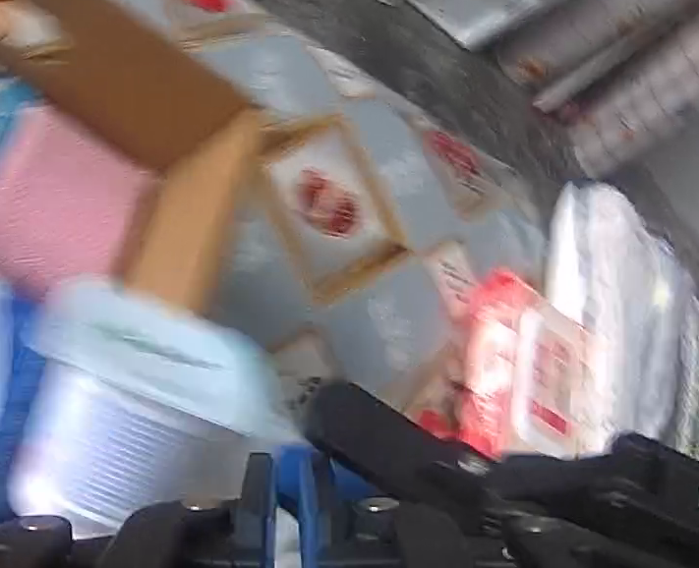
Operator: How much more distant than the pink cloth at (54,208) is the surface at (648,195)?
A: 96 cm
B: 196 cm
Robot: B
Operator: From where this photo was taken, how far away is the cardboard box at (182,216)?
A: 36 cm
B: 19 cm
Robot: A
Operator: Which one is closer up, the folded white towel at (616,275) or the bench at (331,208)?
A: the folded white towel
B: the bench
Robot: B
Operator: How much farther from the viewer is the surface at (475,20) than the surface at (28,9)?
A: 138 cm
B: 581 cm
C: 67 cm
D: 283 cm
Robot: A
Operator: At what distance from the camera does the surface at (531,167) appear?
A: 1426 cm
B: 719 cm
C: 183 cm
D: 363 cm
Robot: C
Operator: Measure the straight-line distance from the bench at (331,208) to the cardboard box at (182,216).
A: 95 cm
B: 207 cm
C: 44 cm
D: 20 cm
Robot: D
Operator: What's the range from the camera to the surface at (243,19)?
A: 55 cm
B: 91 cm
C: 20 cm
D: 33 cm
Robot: A
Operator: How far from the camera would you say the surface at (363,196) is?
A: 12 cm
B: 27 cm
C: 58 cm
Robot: C
